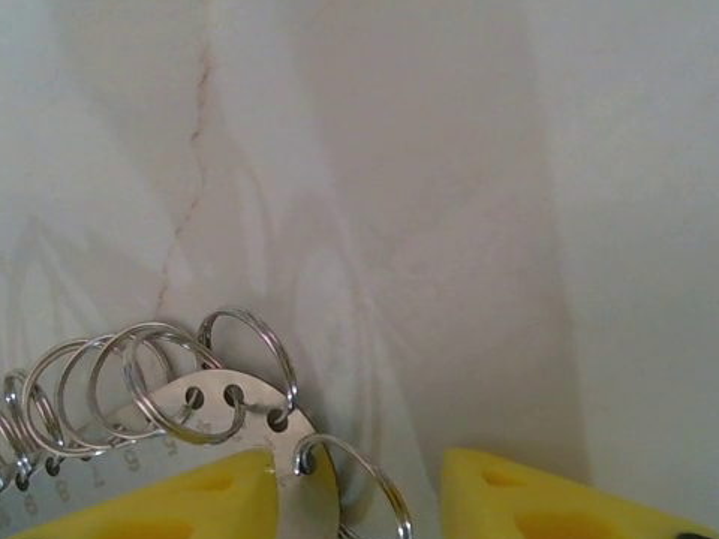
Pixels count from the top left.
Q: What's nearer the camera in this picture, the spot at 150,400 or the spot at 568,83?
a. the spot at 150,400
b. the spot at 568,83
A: b
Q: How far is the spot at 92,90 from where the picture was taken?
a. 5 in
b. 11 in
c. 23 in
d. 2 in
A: a
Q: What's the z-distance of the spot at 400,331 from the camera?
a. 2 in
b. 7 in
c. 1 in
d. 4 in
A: d
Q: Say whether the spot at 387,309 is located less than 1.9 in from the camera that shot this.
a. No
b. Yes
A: a
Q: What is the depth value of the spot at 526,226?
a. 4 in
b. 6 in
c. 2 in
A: a
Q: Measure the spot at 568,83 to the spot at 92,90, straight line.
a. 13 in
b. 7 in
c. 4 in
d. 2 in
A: c
